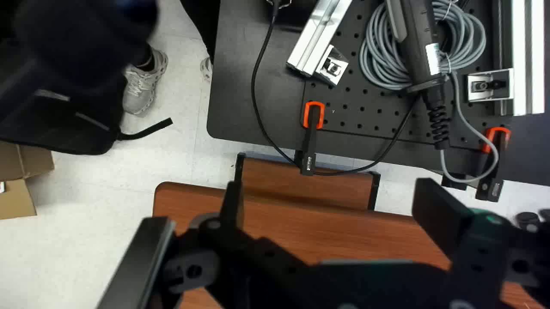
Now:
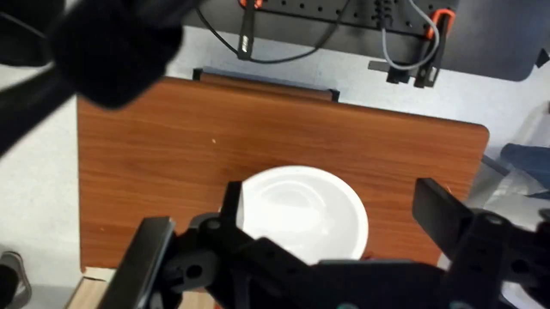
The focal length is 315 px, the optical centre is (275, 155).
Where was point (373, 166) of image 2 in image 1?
hidden
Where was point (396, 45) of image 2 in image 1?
[453, 159]
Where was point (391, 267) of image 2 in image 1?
on the gripper
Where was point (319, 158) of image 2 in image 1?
hidden
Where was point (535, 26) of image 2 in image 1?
out of view
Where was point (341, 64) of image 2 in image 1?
hidden
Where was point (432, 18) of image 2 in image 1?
[487, 134]
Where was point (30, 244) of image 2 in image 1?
out of view
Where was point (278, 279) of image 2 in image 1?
on the gripper
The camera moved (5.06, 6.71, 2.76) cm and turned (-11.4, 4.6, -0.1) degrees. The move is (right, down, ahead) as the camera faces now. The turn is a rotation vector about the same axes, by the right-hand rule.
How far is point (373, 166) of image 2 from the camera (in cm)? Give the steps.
Same point in image 1: hidden, so can't triangulate
Depth by eye ≈ 47.6 cm
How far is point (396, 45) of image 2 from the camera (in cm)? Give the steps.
Same point in image 1: (453, 159)
Lens distortion: small
Corrected for the turn = (453, 159) rotated by (11.4, -4.6, 0.1) degrees = (424, 97)
Parallax in y = 97 - 45 = 52 px
Pixels from centre = 97 - 155 = -58 px
Depth = (focal length · move down - pixels from centre · move ahead) / parallax = (315 · 6.71 - (-58) · 2.76) / 52 = (2113.65 - (-160.08)) / 52 = 2273.73 / 52 = 43.7 cm
